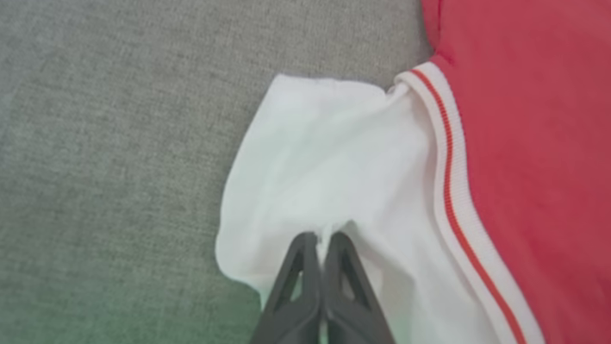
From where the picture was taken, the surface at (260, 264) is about 11.1 centimeters away.
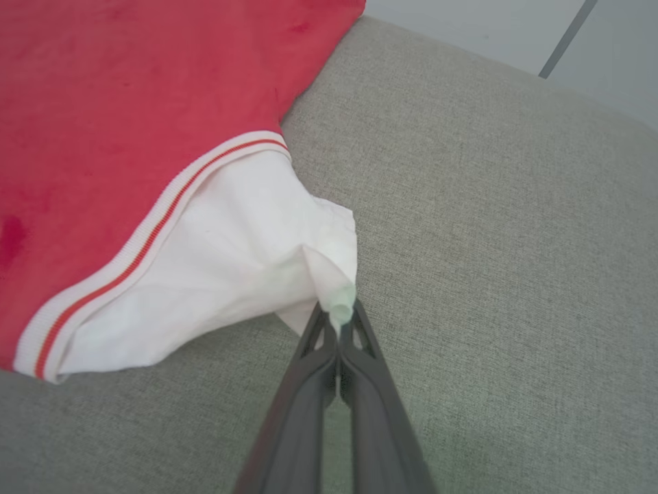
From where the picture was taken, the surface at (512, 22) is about 47.3 centimeters away.
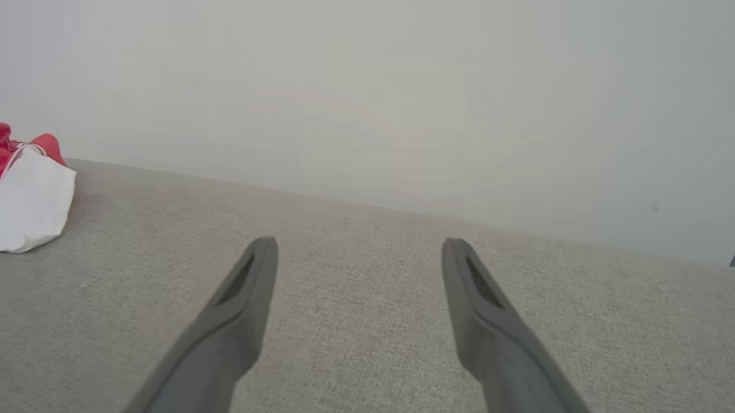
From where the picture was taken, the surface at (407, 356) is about 22.1 centimeters away.
